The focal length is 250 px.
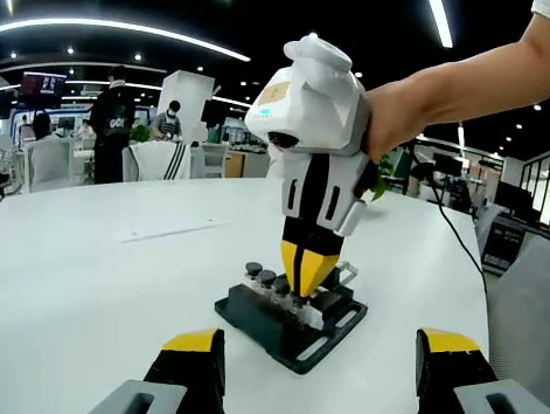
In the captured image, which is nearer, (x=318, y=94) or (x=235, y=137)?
(x=318, y=94)

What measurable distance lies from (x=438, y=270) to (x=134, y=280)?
0.59m

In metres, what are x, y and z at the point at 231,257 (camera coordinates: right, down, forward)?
(-0.078, 0.088, 0.428)

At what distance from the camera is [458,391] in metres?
0.04

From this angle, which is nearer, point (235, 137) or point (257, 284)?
point (257, 284)

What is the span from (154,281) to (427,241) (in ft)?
2.42

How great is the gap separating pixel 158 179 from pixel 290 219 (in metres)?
1.00

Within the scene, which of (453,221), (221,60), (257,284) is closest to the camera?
(257,284)

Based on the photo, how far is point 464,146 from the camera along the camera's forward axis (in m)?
4.71

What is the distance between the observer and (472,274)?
0.44 metres

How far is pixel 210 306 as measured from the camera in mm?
285

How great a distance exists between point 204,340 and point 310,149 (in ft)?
0.53

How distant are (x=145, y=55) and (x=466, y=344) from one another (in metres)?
5.88

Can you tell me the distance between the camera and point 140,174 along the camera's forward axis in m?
0.98

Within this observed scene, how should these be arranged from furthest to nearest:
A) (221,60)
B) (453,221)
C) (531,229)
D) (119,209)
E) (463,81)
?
1. (221,60)
2. (531,229)
3. (453,221)
4. (119,209)
5. (463,81)

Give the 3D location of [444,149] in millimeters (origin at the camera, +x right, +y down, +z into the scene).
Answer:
(4101, -1549, 4999)

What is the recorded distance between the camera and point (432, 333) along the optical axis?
0.08m

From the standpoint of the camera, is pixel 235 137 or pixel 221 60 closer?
pixel 221 60

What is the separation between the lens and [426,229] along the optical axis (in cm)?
79.3

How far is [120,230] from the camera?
1.526 ft

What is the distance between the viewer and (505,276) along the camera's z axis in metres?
0.31

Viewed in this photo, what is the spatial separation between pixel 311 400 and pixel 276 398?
3.1 cm

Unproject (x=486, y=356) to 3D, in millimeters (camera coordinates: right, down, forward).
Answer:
(266, 192, 188)
